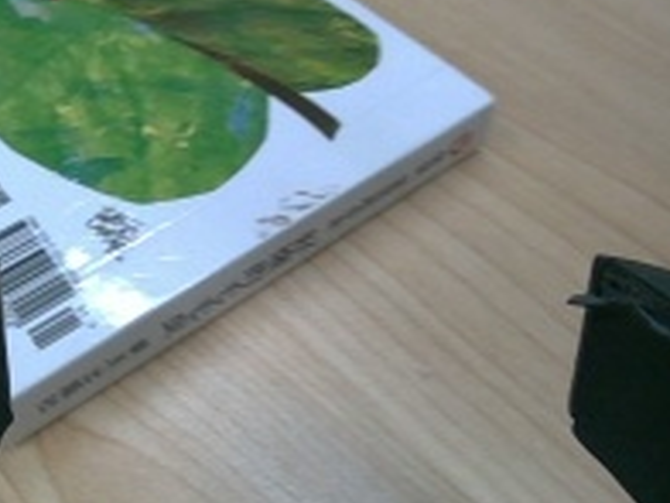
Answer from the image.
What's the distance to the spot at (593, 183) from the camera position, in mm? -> Looks like 184 millimeters.
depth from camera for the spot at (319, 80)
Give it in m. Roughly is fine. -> About 0.18 meters.
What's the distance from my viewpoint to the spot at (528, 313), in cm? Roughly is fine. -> 16 centimeters.
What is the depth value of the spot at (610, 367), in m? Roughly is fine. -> Roughly 0.09 meters from the viewpoint.
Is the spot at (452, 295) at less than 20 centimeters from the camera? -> Yes.
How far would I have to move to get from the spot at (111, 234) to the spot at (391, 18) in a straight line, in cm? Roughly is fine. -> Just about 11 centimeters.
